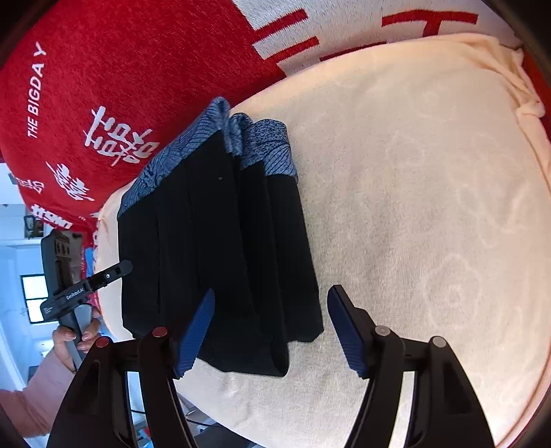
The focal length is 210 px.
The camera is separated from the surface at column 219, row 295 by 11.3 centimeters.
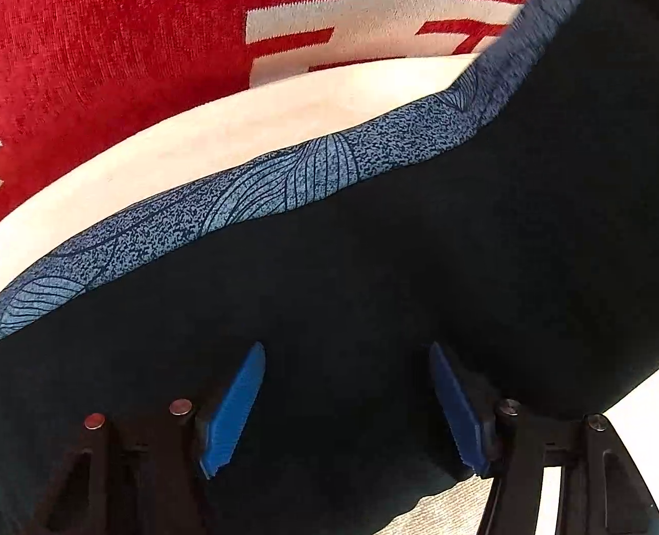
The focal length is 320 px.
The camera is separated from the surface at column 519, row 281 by 11.2 centimeters.
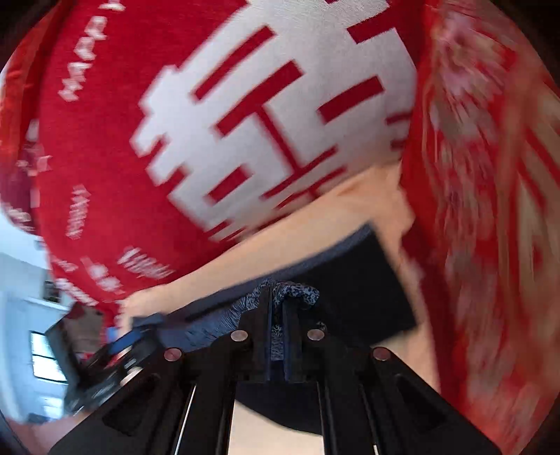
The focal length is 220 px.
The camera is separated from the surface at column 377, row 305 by 19.1 centimeters.
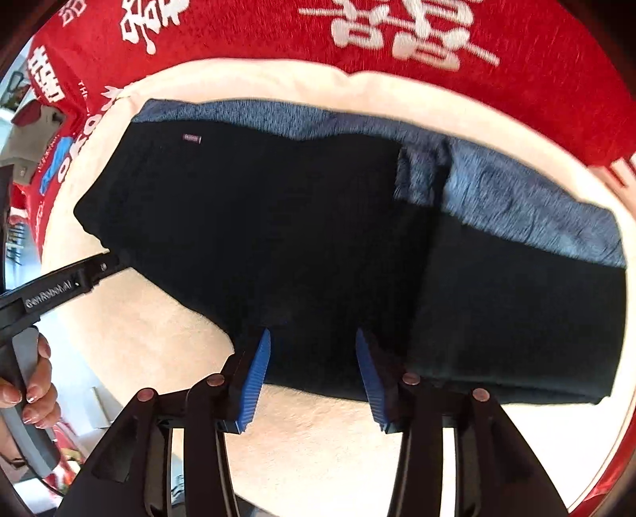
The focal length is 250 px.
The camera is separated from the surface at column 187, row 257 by 16.7 centimeters.
